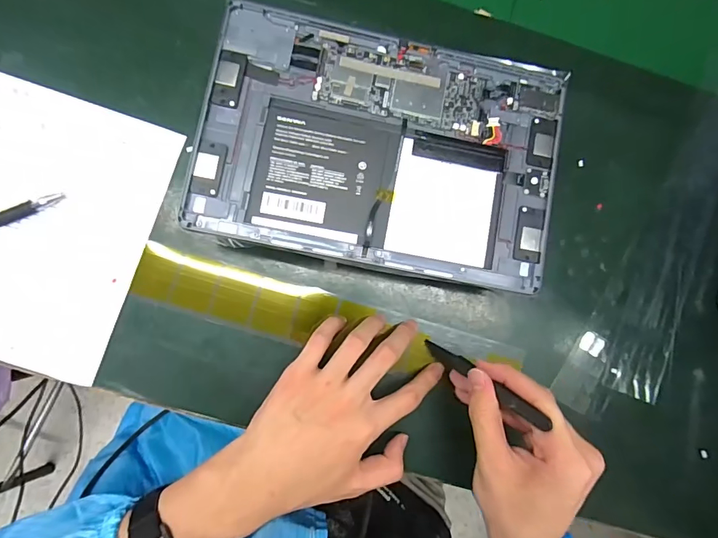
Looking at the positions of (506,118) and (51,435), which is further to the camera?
(51,435)

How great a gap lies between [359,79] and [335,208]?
97mm

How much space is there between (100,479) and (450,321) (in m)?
0.368

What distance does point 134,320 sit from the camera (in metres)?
0.325

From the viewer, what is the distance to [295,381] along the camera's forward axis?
0.296 meters

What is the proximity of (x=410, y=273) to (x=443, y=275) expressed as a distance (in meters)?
0.025

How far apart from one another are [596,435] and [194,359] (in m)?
0.337

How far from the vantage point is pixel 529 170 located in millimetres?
307

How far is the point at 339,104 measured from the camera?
29.7cm

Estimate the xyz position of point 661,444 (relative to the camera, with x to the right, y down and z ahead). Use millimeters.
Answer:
(262, 152, 363)

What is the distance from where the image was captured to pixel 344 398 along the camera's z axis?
29.1 centimetres

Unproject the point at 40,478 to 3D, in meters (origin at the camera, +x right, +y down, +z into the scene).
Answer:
(-0.719, 0.471, 0.954)

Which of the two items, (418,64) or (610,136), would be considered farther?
(610,136)

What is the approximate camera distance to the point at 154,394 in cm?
32.8

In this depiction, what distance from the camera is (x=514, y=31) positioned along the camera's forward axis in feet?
1.231

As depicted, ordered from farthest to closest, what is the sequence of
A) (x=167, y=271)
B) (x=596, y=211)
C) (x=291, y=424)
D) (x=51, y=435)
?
(x=51, y=435) > (x=596, y=211) > (x=167, y=271) > (x=291, y=424)

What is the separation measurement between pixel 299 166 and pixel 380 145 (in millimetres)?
60

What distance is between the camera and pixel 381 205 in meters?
0.292

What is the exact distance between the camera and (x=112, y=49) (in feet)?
1.109

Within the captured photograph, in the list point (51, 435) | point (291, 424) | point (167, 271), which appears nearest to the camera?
point (291, 424)

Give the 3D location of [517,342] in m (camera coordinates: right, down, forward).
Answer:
(0.133, 0.061, 0.349)

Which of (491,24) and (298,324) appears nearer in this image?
(298,324)

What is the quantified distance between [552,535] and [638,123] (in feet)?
1.138
